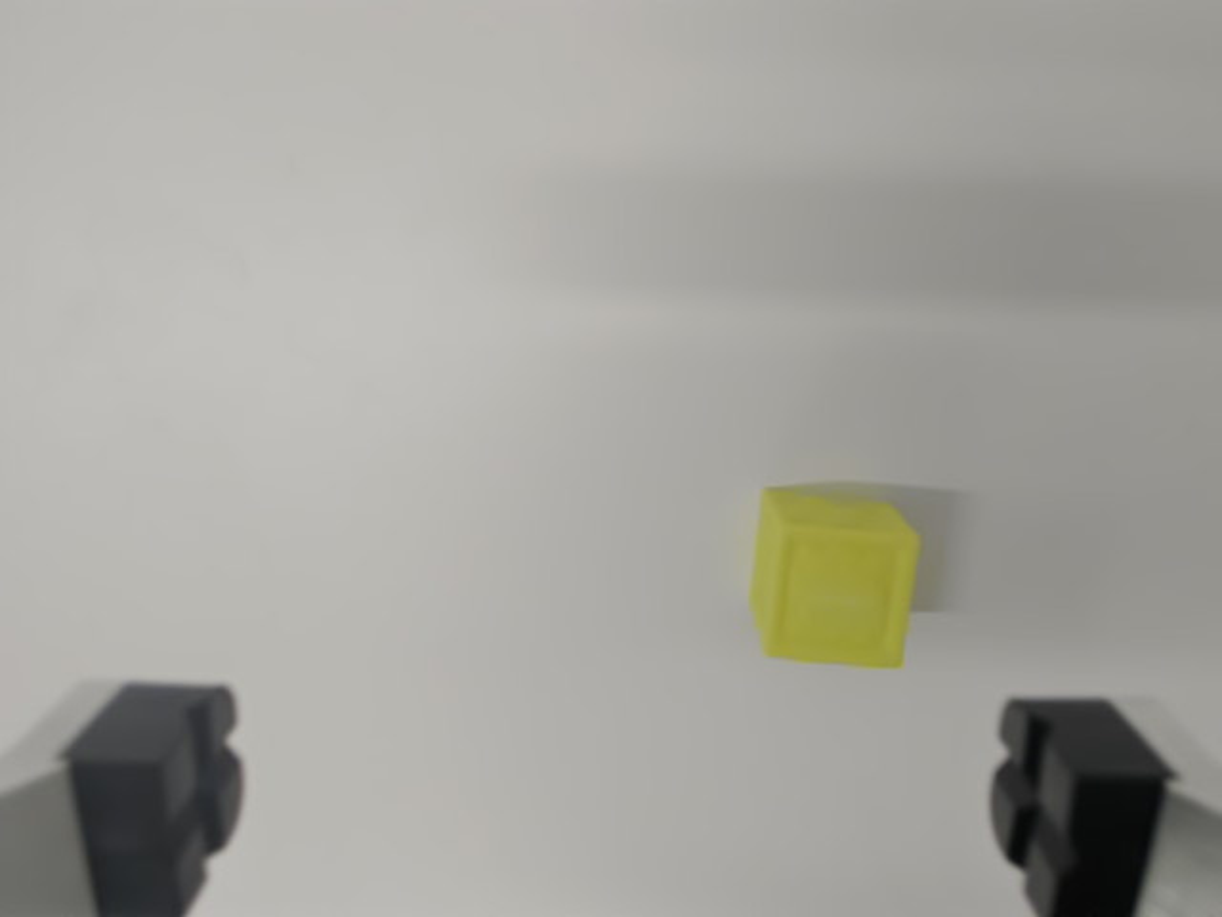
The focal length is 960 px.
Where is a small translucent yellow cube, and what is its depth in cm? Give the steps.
Position in the image: (833, 581)
Edges: (821, 661), (844, 496)
Size in the image = √((844 − 821)² + (661 − 496)²) = 167 px
Actual size ≈ 6.9 cm
Distance = focal length × actual size ÷ size in the image = 960 × 6.9 ÷ 167 = 39.7 cm
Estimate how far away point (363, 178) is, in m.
0.390
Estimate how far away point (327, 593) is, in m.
0.432
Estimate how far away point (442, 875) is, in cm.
46.4
